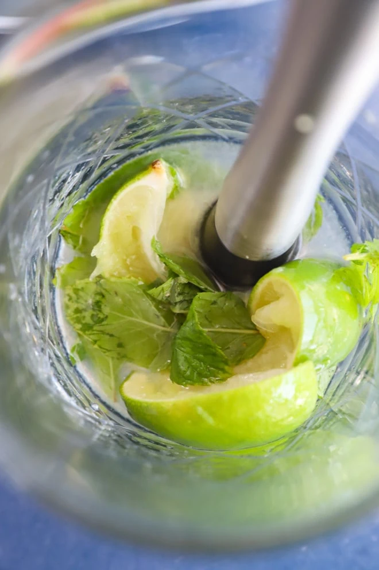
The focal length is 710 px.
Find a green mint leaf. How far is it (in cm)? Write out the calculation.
Position in the image: (99, 201)
Edge pixels: (65, 239), (163, 153)
Apparent size = sqrt((163 - 65)^2 + (239 - 153)^2) = 130 px
Actual size ≈ 3.8 cm
Depth = focal length * actual size / apparent size = 710 * 3.8 / 130 = 20.8 cm
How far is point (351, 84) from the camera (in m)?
0.117
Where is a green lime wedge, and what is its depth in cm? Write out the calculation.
Position in the image: (223, 406)
Edge pixels: (128, 411), (314, 403)
Apparent size = sqrt((314 - 128)^2 + (411 - 403)^2) = 186 px
Actual size ≈ 4.4 cm
Depth = focal length * actual size / apparent size = 710 * 4.4 / 186 = 16.8 cm
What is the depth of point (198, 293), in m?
0.189
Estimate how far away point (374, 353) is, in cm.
19.1
